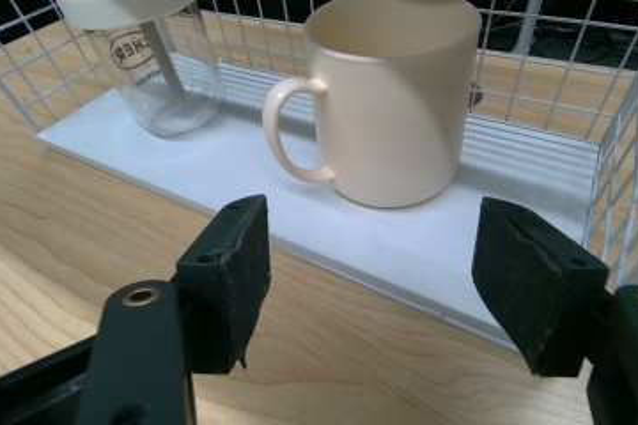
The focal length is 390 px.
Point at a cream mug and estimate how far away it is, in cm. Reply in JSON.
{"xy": [392, 101], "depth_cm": 16.9}
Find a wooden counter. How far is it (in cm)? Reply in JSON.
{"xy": [73, 239], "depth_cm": 24.9}
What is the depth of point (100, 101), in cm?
33.5
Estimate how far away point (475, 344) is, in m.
0.182
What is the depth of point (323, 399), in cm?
17.2
